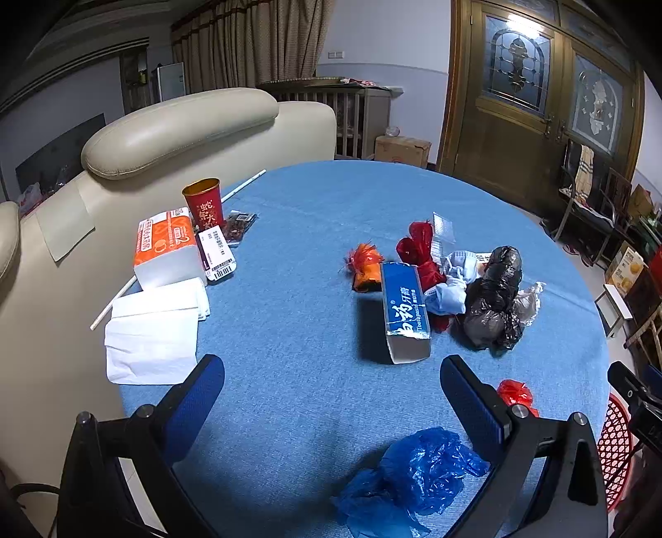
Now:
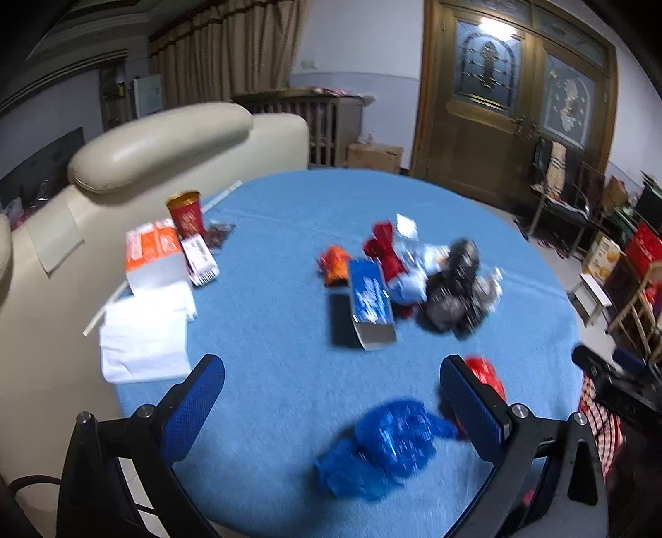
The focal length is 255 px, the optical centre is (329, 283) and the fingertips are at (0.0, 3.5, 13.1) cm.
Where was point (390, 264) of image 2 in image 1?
[427, 268]
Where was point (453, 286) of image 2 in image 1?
[493, 298]
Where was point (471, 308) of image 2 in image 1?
[510, 323]
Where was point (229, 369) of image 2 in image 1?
[242, 378]
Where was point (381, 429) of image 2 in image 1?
[411, 467]
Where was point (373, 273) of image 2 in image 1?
[409, 279]
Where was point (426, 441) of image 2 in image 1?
[457, 479]
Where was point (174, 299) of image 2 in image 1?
[185, 296]
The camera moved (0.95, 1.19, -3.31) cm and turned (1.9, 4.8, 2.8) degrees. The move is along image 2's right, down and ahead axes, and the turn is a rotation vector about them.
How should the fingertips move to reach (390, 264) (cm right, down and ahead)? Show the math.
Same point in image 1: (427, 268)
Lens distortion: too large to triangulate
Estimated depth ≈ 32.6 cm
Right of the camera ≈ 8.0 cm
Down from the camera ≈ -2.6 cm
From the fingertips = (right, down, depth) - fingertips = (8.0, -2.6, 32.6) - (0.0, 3.5, 13.1) = (8.0, -6.1, 19.5) cm
Between the fingers? no
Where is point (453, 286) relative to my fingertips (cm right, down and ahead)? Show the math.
Same point in image 1: (493, 298)
Lens distortion: too large to triangulate
Estimated depth ≈ 27.7 cm
Right of the camera ≈ 14.7 cm
Down from the camera ≈ 0.3 cm
From the fingertips = (right, down, depth) - fingertips = (14.7, 0.3, 27.7) - (0.0, 3.5, 13.1) = (14.7, -3.2, 14.6) cm
Between the fingers? no
